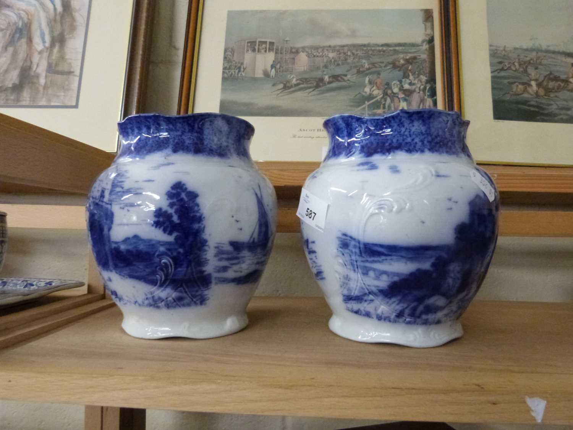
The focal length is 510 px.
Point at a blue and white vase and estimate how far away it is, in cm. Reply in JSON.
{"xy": [400, 226], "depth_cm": 48.4}
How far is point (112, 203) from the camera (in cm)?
51.5
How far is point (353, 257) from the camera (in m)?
0.507
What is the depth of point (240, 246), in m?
0.528
